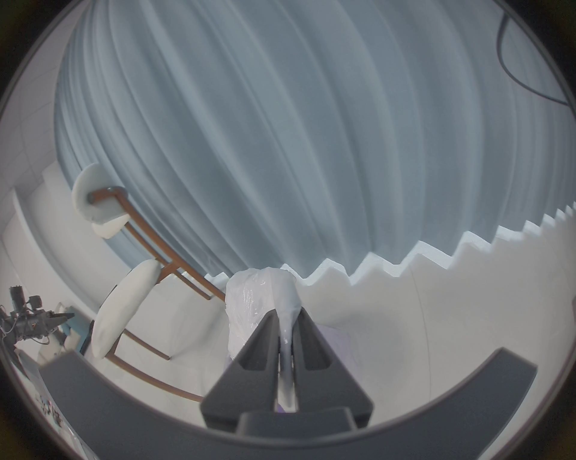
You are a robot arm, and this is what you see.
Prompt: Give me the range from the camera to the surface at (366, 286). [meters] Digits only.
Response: 0.516

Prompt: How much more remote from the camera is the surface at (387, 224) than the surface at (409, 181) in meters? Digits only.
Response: 0.111

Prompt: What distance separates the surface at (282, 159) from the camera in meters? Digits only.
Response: 0.424

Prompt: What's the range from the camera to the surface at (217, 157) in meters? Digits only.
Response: 0.467

